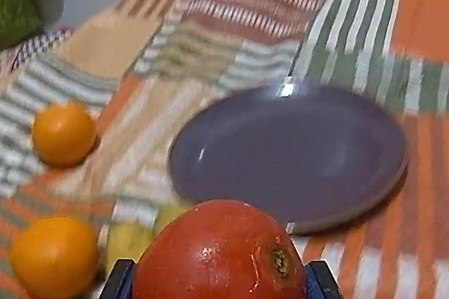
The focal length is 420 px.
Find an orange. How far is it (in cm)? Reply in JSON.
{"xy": [63, 134], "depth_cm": 38.0}
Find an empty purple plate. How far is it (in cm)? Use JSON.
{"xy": [288, 155], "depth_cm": 34.4}
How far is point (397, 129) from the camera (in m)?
0.320
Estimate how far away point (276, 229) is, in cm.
10.9
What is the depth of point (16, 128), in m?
0.423
